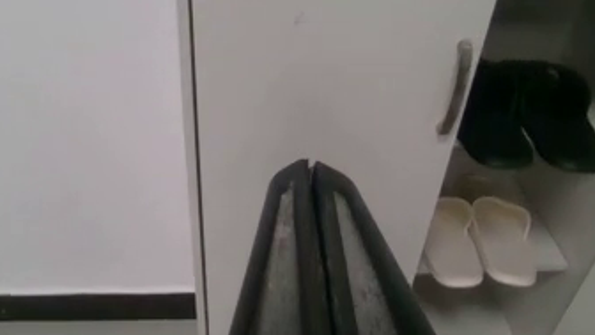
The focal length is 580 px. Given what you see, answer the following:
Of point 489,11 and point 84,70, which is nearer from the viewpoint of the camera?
point 489,11

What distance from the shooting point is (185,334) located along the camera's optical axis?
1102mm

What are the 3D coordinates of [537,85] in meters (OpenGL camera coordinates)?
(0.295, 0.100, -0.745)

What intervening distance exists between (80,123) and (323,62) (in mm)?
484

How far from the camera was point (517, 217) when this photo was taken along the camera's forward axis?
872 millimetres

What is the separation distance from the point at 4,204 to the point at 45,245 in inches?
4.12

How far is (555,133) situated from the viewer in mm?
686

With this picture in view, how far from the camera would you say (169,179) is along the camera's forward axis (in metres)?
0.936

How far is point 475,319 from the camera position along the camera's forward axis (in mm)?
1023

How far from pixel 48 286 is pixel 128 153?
354mm

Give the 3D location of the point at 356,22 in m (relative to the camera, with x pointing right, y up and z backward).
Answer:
(0.048, 0.121, -0.500)

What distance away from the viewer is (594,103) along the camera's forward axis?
0.777m

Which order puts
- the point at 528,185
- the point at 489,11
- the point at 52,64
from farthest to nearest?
1. the point at 528,185
2. the point at 52,64
3. the point at 489,11

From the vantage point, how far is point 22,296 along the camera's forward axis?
105.3cm

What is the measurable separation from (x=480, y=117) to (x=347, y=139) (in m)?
0.206

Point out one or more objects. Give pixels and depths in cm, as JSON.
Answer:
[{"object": "closed door", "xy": [317, 128], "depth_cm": 56.0}]

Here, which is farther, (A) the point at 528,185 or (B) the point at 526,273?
(A) the point at 528,185

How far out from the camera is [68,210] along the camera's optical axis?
37.52 inches
